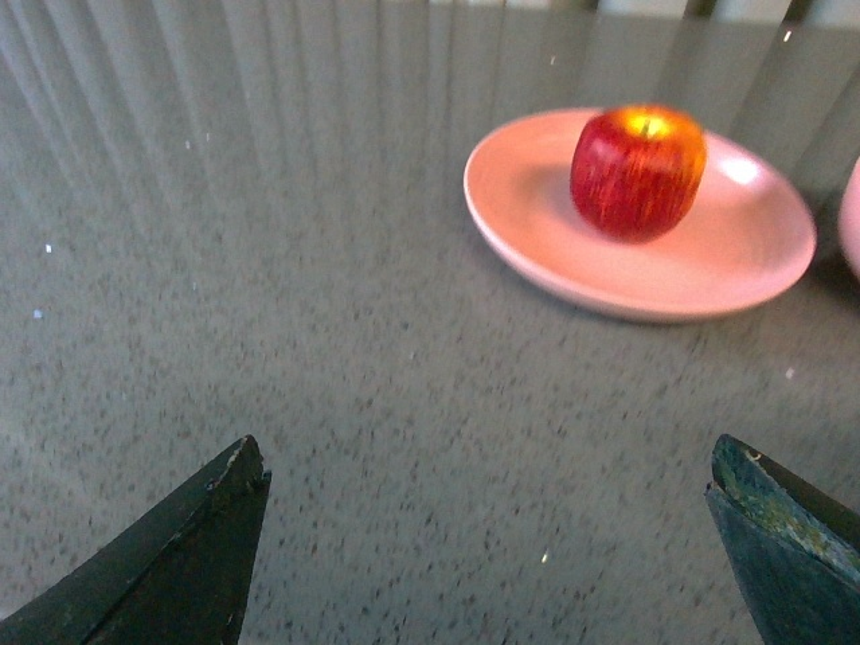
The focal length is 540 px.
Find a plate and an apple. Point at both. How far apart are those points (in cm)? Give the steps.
Plate: at (742, 245), depth ≈ 30.6 cm
Apple: at (637, 167), depth ≈ 26.9 cm
Difference in the image plane ≈ 8.2 cm
Depth difference = 30.6 - 26.9 = 3.7 cm
Straight-line distance = √(difference in the image plane² + depth difference²) = √(8.2² + 3.7²) = 9.0 cm
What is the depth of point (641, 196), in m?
0.28
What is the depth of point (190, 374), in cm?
25.1
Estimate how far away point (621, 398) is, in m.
0.24
